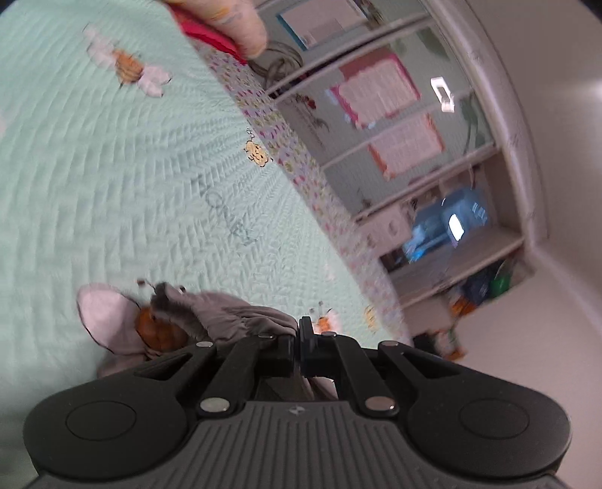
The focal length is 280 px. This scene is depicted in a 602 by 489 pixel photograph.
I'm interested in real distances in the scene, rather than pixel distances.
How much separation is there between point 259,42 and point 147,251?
53.58 inches

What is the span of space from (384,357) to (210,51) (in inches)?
42.73

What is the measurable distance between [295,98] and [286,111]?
142 mm

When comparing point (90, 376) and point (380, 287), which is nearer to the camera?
point (90, 376)

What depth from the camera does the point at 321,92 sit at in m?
1.982

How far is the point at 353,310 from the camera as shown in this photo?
2.390ft

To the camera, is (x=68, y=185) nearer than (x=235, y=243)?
Yes

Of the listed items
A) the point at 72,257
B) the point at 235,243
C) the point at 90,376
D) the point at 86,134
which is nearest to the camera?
the point at 90,376

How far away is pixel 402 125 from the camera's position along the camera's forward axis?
2044 mm

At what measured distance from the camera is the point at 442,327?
8.279 ft

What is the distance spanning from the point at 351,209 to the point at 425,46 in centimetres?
168.5

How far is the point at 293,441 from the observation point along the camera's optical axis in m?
0.052

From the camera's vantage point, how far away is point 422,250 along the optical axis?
129.05 inches

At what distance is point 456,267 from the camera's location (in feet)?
8.664

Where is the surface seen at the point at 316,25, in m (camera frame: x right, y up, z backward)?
(0.177, 1.861, -1.671)

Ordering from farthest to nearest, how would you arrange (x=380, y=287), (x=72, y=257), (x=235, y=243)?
1. (x=380, y=287)
2. (x=235, y=243)
3. (x=72, y=257)

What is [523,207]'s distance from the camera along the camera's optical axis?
213.5 centimetres

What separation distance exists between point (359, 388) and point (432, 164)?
8.534ft

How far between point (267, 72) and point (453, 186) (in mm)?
2203

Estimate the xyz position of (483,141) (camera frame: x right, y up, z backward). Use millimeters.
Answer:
(1762, 1062, -1989)

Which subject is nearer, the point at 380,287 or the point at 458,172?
the point at 380,287

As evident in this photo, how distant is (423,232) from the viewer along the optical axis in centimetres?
308.9

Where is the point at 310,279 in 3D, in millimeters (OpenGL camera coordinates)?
(32, -49, -566)
